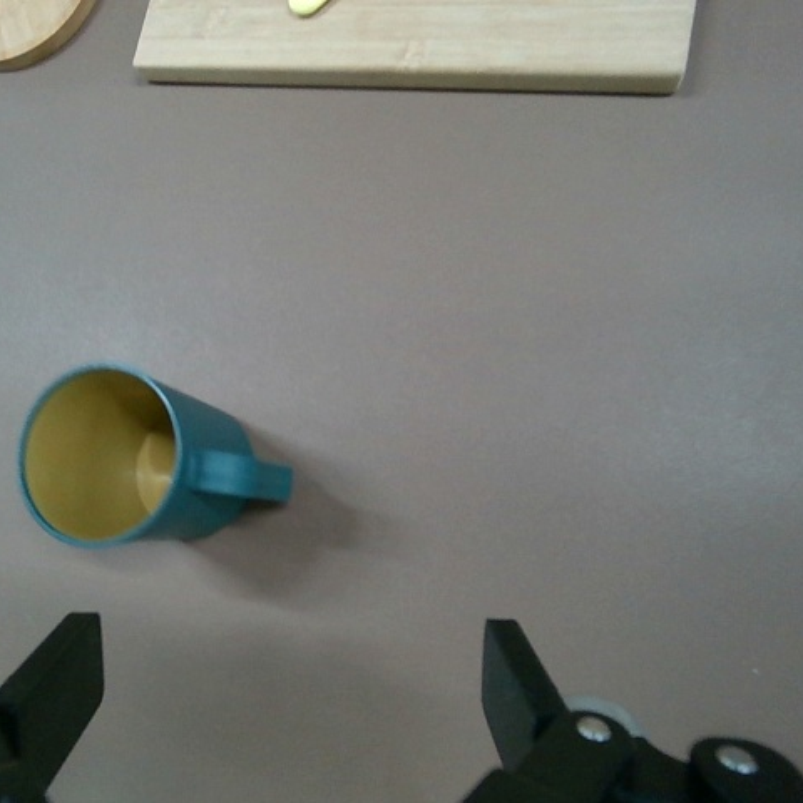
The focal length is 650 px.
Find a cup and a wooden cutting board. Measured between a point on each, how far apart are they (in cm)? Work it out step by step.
Cup: at (126, 459), depth ≈ 35.9 cm
Wooden cutting board: at (539, 46), depth ≈ 35.1 cm
Offset across the image ≈ 32.1 cm
Depth offset = 35.9 - 35.1 = 0.8 cm
Distance = √(offset across the image² + depth offset²) = √(32.1² + 0.8²) = 32.1 cm
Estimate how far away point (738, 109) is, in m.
0.33
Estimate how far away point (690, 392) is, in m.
0.32
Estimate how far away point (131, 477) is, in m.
0.36
